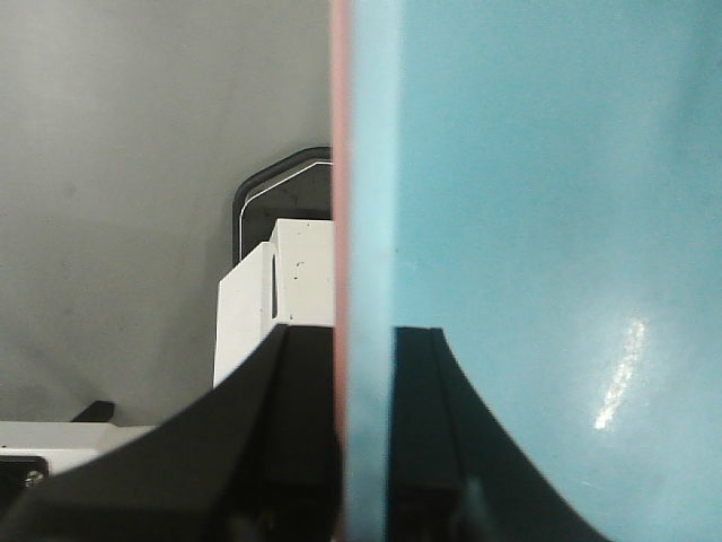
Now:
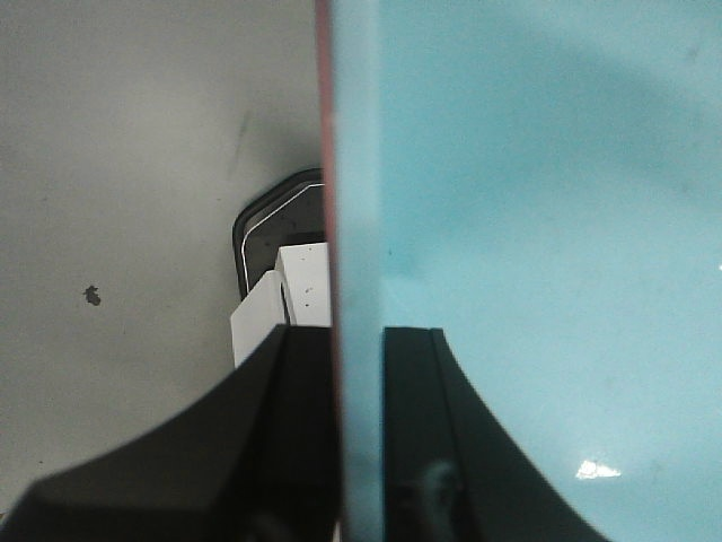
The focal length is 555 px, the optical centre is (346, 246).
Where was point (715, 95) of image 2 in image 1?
[568, 50]
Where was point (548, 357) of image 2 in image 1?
[401, 272]
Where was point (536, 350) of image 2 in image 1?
[390, 264]
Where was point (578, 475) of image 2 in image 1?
hidden
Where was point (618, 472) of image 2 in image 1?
hidden
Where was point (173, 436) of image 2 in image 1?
on the gripper
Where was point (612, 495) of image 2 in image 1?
hidden
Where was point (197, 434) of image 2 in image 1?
on the gripper
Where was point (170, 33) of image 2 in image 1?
out of view
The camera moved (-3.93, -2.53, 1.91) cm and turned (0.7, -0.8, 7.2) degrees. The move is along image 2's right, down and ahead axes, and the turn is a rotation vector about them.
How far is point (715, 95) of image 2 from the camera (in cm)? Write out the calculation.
Same point in image 1: (568, 50)
Lens distortion: small
With the camera's turn undone = (568, 50) rotated by (-0.7, 0.8, -7.2) degrees = (550, 30)
Parallax in x = 550 − 715 = -165 px
Pixels from centre = 550 − 346 = 204 px
Depth = (focal length × move right − pixels from centre × move ahead) ÷ parallax = (555 × (-3.93) − 204 × 1.91) ÷ (-165) = (-2181.15 − 389.64) ÷ (-165) = -2570.79 ÷ (-165) = 15.6 cm
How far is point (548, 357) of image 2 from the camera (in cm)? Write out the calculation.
Same point in image 1: (401, 272)
Lens distortion: small
With the camera's turn undone = (401, 272) rotated by (-0.7, 0.8, -7.2) degrees = (412, 271)
Parallax in x = 412 − 548 = -136 px
Pixels from centre = 412 − 346 = 66 px
Depth = (focal length × move right − pixels from centre × move ahead) ÷ parallax = (555 × (-3.93) − 66 × 1.91) ÷ (-136) = (-2181.15 − 126.06) ÷ (-136) = -2307.21 ÷ (-136) = 17.0 cm
